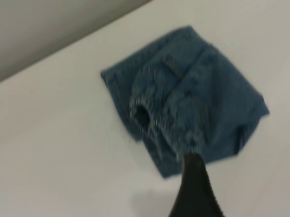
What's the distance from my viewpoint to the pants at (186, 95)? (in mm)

Approximately 590 mm.

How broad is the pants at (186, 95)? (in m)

About 0.263 m, judging by the image.

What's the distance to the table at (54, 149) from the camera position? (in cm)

Its depth is about 59.1 cm.

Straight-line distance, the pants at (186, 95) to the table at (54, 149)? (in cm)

I'd say 30.1 cm.

